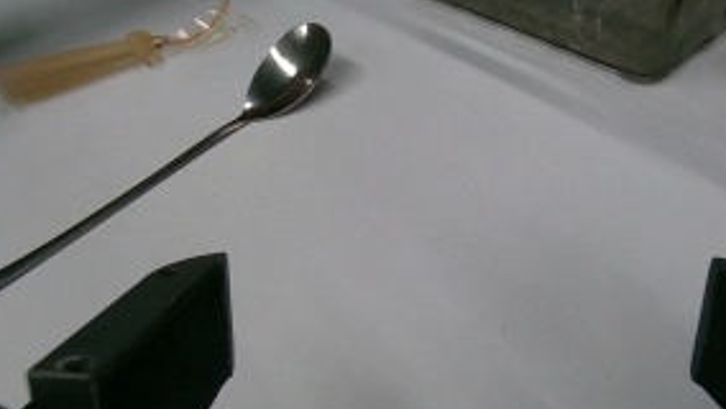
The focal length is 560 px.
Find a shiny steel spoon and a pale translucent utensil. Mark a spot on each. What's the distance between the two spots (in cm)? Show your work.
Shiny steel spoon: pixel (287, 72), depth ≈ 23.8 cm
Pale translucent utensil: pixel (34, 77), depth ≈ 28.5 cm
Offset across the image ≈ 14.2 cm
Depth offset = 28.5 - 23.8 = 4.7 cm
Straight-line distance = √(offset across the image² + depth offset²) = √(14.2² + 4.7²) = 15.0 cm
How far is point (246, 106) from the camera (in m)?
0.24
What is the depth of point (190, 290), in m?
0.08
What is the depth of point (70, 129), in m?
0.27
